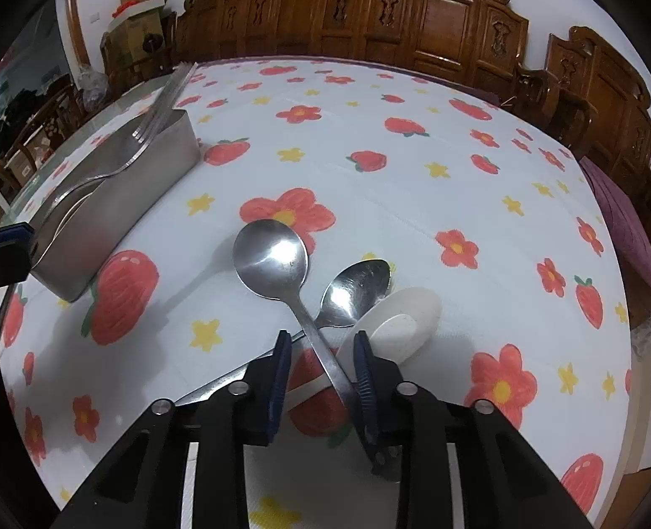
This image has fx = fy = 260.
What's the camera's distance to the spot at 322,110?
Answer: 28.4 centimeters
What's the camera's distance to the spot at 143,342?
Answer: 12.7 centimeters
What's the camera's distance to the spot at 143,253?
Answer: 16.5 centimeters
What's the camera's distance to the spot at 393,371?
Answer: 8.8 centimeters
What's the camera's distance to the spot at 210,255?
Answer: 16.3 centimeters
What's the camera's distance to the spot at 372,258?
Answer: 16.0 centimeters
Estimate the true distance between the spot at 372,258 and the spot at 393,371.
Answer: 8.4 centimeters
